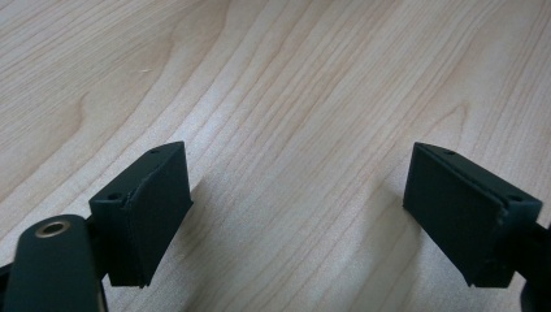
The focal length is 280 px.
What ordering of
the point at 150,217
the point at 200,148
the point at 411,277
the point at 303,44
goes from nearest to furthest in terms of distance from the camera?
1. the point at 150,217
2. the point at 411,277
3. the point at 200,148
4. the point at 303,44

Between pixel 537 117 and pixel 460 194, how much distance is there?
0.277 feet

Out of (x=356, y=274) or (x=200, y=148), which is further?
(x=200, y=148)

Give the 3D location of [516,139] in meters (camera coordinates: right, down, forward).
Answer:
(0.098, -0.007, 0.114)

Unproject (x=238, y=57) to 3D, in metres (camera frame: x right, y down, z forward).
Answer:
(-0.017, -0.046, 0.132)

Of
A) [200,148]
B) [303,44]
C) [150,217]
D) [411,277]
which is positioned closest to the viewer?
[150,217]

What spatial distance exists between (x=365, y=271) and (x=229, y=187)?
0.180 ft

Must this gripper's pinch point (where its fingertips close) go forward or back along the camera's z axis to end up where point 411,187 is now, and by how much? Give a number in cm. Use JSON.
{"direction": "back", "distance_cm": 2.0}

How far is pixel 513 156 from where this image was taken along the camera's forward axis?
11.0cm

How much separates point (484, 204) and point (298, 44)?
104 mm

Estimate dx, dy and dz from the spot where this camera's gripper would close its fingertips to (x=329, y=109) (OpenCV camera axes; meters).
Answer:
(0.013, -0.027, 0.006)

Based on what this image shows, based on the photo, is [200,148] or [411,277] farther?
[200,148]

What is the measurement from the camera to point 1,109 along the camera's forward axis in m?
0.120

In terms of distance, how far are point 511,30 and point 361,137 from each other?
0.345 ft

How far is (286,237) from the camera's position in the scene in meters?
0.097

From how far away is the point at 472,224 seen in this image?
0.068 metres

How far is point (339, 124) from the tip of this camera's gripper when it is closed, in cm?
2.7

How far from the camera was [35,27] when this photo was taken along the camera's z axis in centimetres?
14.1

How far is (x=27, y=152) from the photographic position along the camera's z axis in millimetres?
111

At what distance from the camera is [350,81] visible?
12.6cm

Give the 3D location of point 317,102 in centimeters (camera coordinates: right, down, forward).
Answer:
(1.8, -2.3, 12.1)

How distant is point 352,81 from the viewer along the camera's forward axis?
0.126 metres

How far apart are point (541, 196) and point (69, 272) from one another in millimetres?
145

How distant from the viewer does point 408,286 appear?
90mm

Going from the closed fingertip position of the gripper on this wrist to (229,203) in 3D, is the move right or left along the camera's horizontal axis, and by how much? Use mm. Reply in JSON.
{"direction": "left", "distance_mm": 26}

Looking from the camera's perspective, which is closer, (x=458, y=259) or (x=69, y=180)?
(x=458, y=259)

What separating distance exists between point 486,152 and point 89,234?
5.33 inches
